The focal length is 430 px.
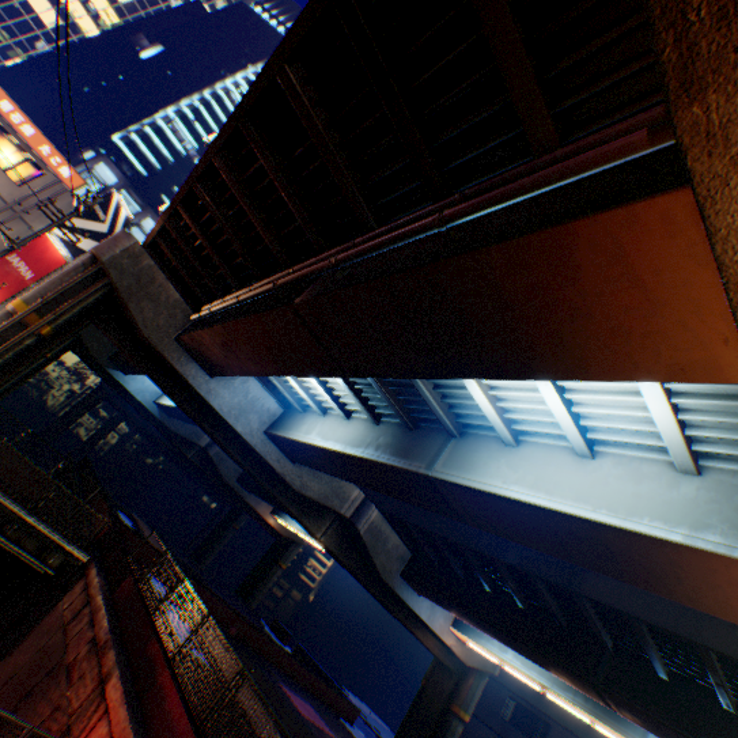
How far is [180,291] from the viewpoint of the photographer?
17.5m

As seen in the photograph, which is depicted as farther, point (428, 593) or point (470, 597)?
point (428, 593)

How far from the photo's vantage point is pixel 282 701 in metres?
21.2

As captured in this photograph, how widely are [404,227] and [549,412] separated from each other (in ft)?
16.0

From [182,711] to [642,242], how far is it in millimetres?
11762

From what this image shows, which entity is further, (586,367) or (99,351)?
(99,351)

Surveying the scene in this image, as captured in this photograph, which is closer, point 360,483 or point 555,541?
point 555,541

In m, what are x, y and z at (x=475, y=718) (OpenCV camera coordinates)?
(8.58, 27.93, 36.14)

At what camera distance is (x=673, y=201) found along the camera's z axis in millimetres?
3337

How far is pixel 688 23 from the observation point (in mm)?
2075

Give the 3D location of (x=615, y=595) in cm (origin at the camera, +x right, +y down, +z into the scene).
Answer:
(767, 702, 1368)

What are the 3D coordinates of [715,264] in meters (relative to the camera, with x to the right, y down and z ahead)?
(2.23, -0.68, 2.70)

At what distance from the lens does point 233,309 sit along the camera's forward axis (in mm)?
13780

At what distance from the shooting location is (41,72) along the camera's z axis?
46848mm

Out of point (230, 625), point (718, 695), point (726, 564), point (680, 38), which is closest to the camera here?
point (680, 38)

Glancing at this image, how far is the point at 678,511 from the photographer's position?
6815 millimetres

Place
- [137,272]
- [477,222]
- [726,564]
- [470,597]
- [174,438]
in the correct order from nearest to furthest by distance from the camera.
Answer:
[477,222], [726,564], [137,272], [470,597], [174,438]

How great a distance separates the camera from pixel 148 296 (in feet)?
55.0

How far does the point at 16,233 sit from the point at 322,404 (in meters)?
20.9

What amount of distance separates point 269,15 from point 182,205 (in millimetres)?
69156

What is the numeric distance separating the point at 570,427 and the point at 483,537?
11559 mm

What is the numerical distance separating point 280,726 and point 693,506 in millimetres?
7820

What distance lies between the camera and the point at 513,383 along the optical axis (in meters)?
8.94
